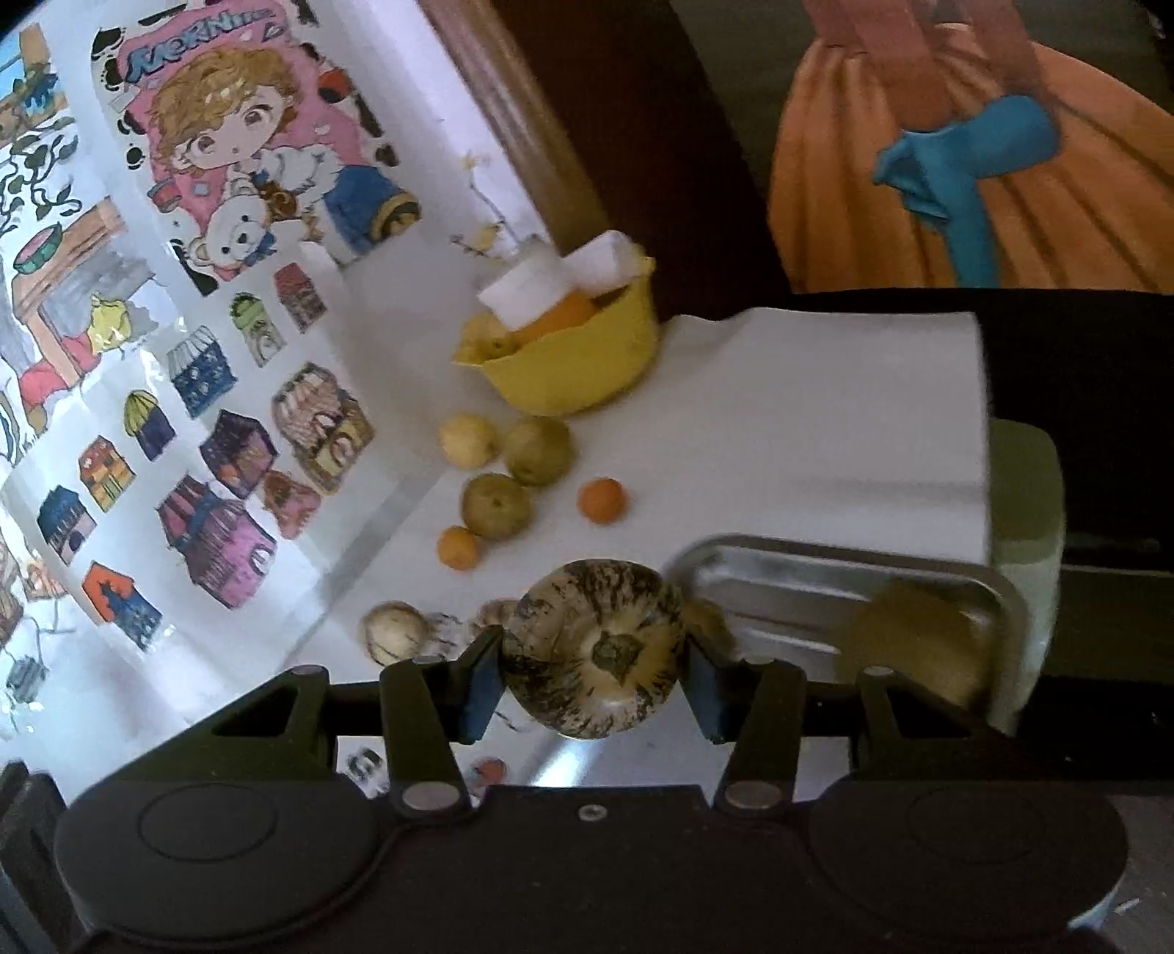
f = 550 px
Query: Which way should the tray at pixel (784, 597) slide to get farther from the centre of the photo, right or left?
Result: right
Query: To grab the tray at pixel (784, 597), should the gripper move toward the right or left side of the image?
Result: right
